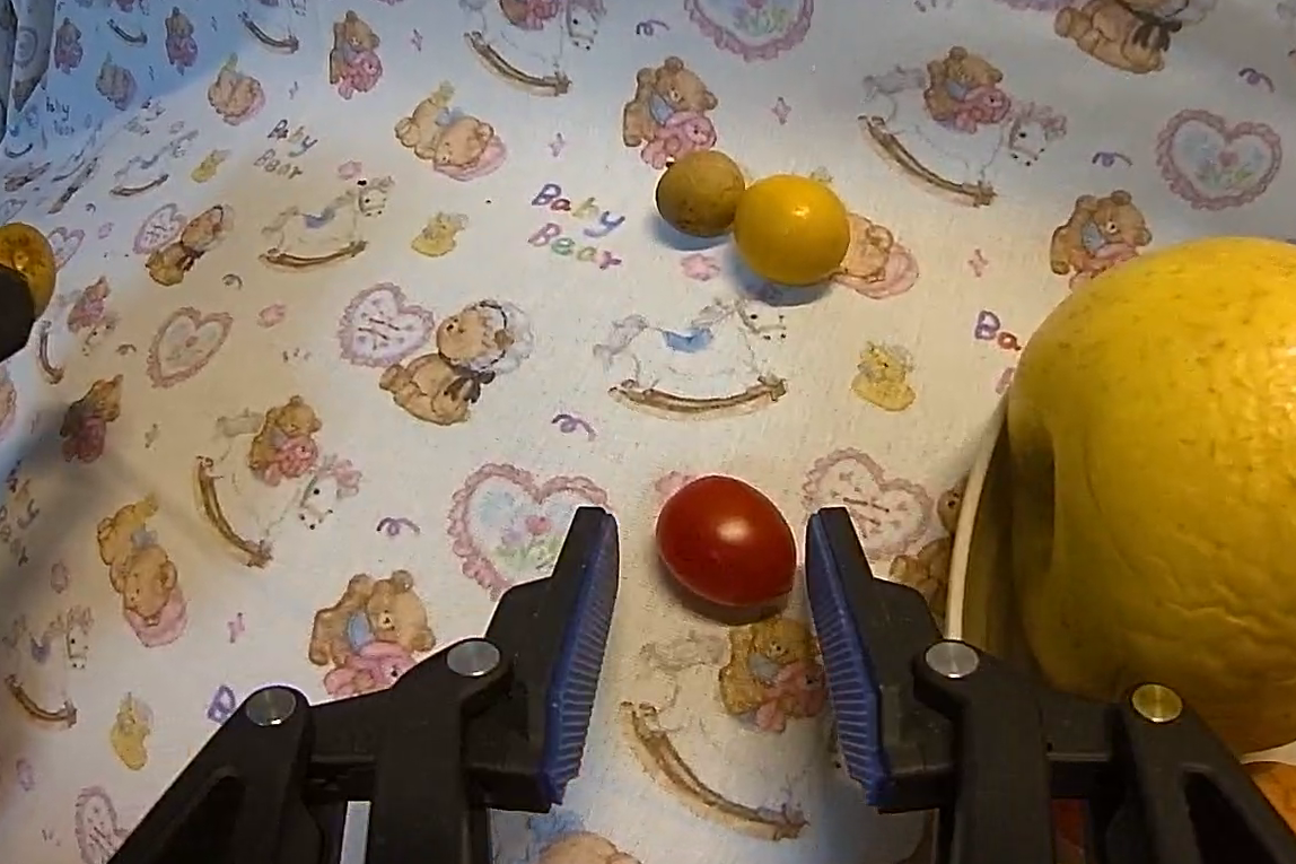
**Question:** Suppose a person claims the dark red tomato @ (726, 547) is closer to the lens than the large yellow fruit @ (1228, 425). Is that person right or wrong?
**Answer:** wrong

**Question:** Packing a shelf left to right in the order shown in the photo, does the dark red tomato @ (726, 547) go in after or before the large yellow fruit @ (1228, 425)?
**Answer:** before

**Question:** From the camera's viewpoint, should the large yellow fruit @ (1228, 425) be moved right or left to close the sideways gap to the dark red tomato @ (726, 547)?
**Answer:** left

